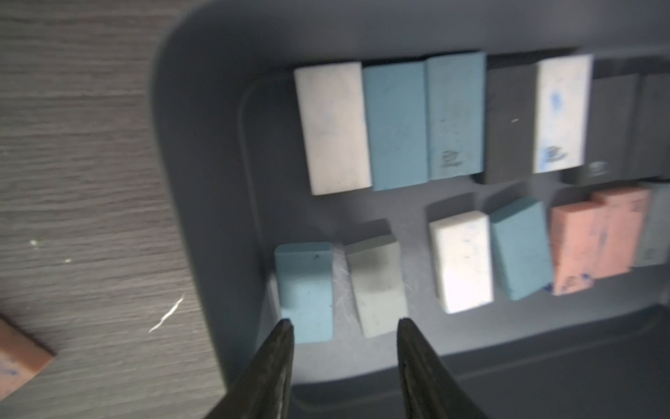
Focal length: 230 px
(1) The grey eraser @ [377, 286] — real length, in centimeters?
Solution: Around 4.6 cm
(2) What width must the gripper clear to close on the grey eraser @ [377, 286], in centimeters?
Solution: Around 2.4 cm
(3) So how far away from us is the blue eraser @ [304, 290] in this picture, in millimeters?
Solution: Around 106 mm
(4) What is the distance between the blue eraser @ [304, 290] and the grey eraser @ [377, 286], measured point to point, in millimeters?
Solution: Around 35 mm
